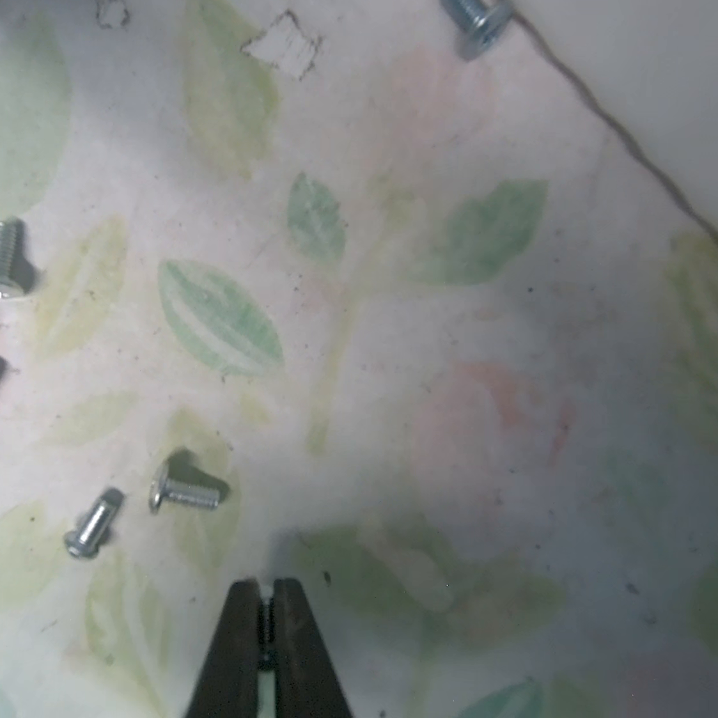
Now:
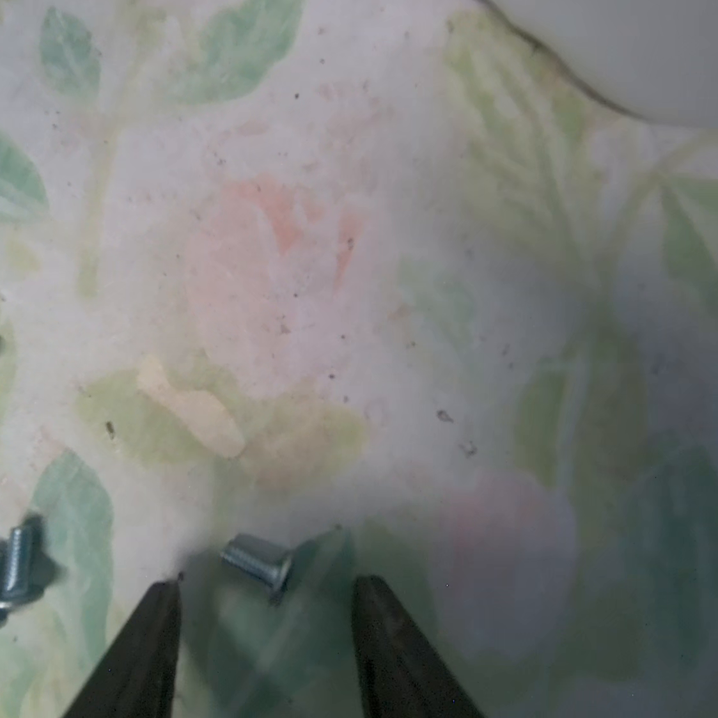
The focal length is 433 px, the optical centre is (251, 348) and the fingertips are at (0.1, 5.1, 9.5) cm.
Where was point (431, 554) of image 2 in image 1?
[609, 707]
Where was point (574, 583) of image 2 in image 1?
out of view
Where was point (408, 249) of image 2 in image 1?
[616, 440]
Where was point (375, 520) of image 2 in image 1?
[563, 675]
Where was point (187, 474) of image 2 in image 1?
[396, 624]
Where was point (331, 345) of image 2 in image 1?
[539, 519]
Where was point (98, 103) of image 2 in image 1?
[340, 272]
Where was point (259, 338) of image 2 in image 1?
[475, 507]
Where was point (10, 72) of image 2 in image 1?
[255, 230]
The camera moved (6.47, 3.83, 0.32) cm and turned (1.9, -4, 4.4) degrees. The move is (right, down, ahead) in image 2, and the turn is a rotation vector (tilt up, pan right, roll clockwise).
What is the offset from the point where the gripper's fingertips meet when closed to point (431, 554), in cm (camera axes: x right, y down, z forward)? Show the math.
In image 1: (609, 707)
Lens distortion: small
With the camera's turn undone = (609, 707) rotated by (-1.9, 4, -4.4) degrees = (705, 725)
Shift in x = 705 - 431 = 274 px
Pixels from centre = 705 - 251 = 454 px
Depth = (focal length · move right - pixels from centre · move ahead) / shift = (433 · 6.47 - 454 · 0.32) / 274 = (2801.51 - 145.28) / 274 = 2656.23 / 274 = 9.7 cm
Right of the camera ≈ 4.0 cm
Down from the camera ≈ 4.3 cm
Offset = (right, down, depth) - fingertips = (4.0, 4.3, 9.7) - (0.1, 5.1, 9.5) = (3.9, -0.8, 0.2) cm
Is that point where the fingertips would close? maybe
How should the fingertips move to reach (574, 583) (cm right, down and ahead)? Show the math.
In image 1: out of view, so can't triangulate
Depth ≈ 9.5 cm
Right of the camera ≈ 7.1 cm
Down from the camera ≈ 4.8 cm
Offset = (right, down, depth) - fingertips = (7.1, 4.8, 9.5) - (0.1, 5.1, 9.5) = (7.0, -0.3, 0.0) cm
Is that point where the fingertips would close? no
